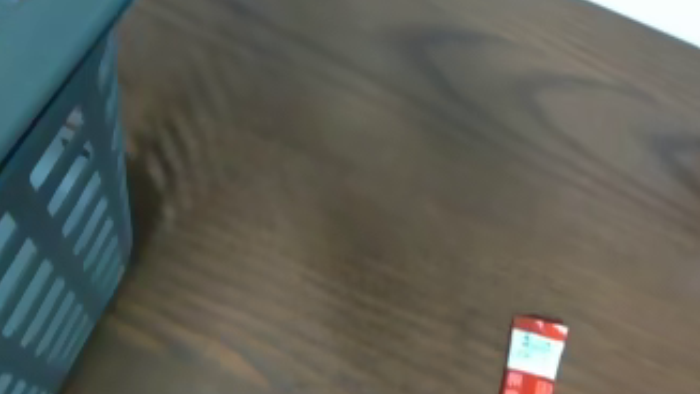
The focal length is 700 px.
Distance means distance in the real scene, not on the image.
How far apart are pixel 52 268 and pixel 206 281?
0.144 m

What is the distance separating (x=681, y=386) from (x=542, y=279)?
4.44 inches

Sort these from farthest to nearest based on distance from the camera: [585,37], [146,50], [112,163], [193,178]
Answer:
[585,37] → [146,50] → [193,178] → [112,163]

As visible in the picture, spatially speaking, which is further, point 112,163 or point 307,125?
point 307,125

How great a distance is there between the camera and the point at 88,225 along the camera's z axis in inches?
11.61

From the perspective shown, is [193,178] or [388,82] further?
[388,82]

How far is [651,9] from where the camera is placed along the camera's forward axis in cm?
52.0

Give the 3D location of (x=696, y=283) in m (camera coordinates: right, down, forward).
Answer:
(0.237, 0.059, 0.448)

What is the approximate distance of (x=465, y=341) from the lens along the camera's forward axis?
41.4cm

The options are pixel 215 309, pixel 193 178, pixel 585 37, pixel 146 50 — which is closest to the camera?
pixel 215 309

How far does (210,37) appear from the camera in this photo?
475 mm

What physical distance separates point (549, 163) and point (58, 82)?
0.379 m

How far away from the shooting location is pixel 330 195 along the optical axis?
1.446 feet

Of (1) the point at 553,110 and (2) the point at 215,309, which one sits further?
(1) the point at 553,110

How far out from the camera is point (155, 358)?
391 millimetres

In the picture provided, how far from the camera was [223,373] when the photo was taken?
39.2 cm

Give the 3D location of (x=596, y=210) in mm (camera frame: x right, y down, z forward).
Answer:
(169, 9, 460)

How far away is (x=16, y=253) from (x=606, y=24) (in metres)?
0.450

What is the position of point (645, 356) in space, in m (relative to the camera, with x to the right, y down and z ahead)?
(0.190, 0.102, 0.423)

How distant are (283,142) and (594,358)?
0.785 ft

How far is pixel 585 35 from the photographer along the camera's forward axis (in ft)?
1.698

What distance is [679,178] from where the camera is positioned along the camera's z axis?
0.479 meters

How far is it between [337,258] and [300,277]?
25mm
